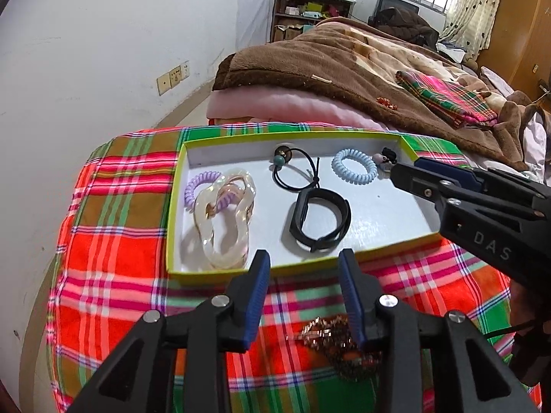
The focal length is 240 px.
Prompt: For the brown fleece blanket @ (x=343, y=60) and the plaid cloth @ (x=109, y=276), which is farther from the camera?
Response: The brown fleece blanket lies farther out.

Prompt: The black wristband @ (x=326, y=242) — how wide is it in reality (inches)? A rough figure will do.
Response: The black wristband @ (x=326, y=242): about 2 in.

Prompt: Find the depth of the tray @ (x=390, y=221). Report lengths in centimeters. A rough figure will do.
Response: Around 24 cm.

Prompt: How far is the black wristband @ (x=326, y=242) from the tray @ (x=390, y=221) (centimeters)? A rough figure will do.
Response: It comes to 9 cm.

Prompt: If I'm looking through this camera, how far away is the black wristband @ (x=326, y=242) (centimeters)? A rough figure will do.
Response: 20 cm.

